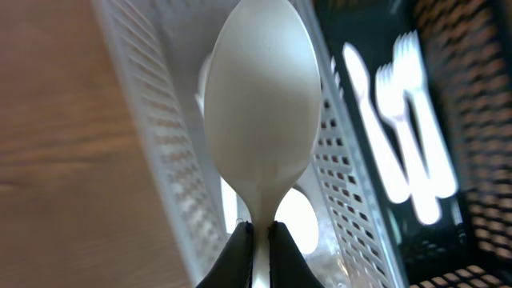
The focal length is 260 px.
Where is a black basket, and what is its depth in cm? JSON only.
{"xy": [454, 253], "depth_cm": 25.4}
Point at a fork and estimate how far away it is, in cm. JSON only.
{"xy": [392, 105], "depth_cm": 24.5}
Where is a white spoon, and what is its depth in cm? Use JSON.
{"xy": [262, 97], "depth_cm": 7.0}
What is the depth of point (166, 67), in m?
0.242
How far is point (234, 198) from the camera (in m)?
0.246
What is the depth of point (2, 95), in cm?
24.0
